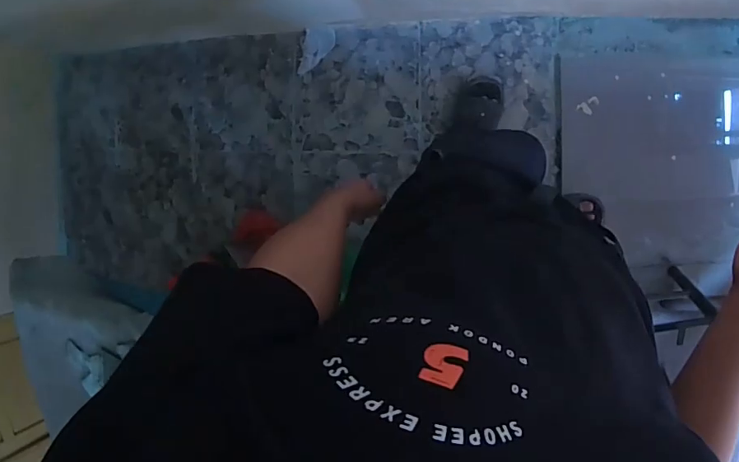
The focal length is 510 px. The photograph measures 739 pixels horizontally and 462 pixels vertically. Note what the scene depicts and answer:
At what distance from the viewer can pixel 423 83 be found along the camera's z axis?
1.429 m

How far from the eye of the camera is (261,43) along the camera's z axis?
61.69 inches

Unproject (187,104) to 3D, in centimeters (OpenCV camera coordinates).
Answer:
(-67.7, -42.9, 173.0)

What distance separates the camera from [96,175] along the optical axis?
6.226 feet

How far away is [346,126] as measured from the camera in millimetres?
1533

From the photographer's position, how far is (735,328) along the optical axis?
15.40 inches

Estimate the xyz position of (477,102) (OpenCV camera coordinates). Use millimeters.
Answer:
(283, -336, 1280)

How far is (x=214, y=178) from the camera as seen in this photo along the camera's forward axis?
1716mm

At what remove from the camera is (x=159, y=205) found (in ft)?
6.062

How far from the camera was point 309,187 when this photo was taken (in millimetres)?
1614

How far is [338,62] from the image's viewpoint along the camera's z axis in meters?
1.498
